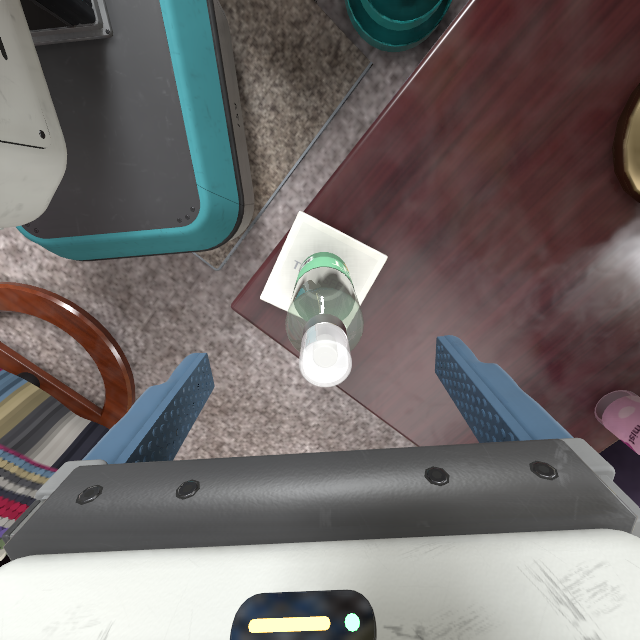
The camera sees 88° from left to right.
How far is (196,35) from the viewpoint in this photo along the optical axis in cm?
53.2

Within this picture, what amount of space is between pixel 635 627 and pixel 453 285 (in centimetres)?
31.2

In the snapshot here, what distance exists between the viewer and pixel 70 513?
0.064 m

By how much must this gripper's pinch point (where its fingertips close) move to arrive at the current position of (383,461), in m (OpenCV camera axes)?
(0.013, 0.009, -0.093)

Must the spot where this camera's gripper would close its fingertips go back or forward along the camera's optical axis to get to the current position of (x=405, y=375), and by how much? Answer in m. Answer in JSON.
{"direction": "forward", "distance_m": 0.203}

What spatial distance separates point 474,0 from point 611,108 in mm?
144

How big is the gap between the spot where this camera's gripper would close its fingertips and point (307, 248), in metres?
0.174

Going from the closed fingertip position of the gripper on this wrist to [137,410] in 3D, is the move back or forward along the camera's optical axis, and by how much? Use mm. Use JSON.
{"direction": "back", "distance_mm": 45}

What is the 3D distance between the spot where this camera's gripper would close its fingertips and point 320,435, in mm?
1021

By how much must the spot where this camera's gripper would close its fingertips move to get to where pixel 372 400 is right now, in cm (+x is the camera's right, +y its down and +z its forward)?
(6.0, 7.2, 21.5)

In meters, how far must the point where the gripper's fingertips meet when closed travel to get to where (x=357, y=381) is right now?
0.216

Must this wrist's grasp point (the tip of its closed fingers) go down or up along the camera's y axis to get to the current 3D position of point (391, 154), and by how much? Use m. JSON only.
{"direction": "up", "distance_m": 0.166}

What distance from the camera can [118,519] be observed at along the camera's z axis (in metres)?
0.062

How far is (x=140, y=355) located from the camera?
39.72 inches

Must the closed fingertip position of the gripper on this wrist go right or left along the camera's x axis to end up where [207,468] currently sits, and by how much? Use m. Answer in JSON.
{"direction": "left", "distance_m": 0.026}

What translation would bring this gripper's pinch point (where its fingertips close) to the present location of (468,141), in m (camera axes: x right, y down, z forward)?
(0.127, -0.175, 0.120)

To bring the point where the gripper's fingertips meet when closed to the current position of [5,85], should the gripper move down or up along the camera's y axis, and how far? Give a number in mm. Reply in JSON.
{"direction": "up", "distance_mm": 150}

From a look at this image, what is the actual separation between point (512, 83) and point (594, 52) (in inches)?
2.52

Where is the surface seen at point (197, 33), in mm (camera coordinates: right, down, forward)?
(-200, -467, 533)

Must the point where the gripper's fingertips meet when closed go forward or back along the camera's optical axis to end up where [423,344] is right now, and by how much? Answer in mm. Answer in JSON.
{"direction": "forward", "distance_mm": 189}
